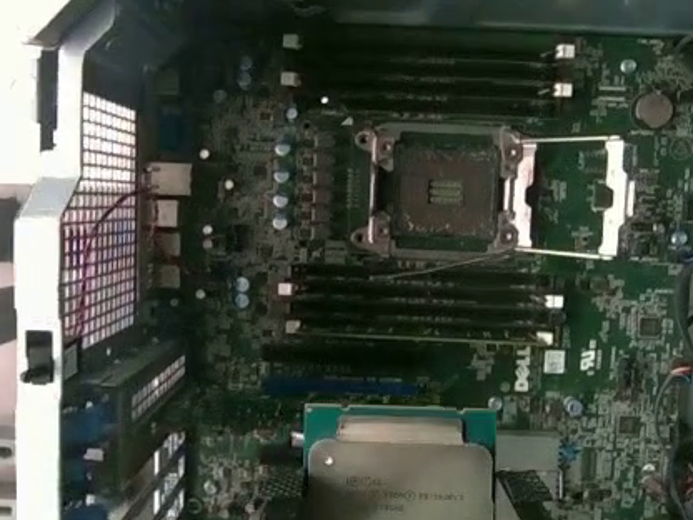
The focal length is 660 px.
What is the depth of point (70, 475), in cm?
26.0
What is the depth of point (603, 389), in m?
0.382
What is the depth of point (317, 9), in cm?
35.1
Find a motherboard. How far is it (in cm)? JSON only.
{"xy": [432, 215], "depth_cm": 37.5}
